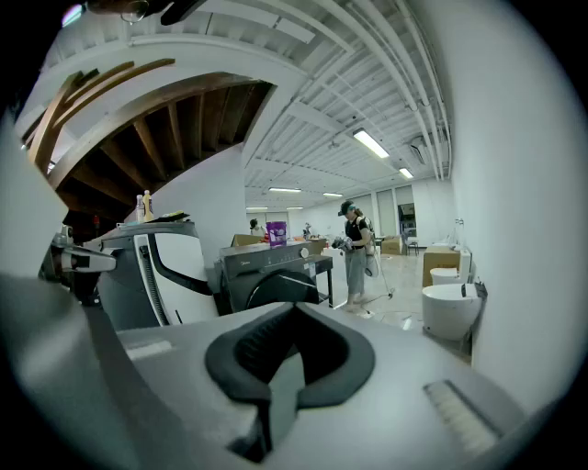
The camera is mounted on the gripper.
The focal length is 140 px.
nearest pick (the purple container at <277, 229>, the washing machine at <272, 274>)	washing machine
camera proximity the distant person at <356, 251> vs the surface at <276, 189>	distant person at <356, 251>
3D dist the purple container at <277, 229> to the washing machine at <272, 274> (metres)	0.38
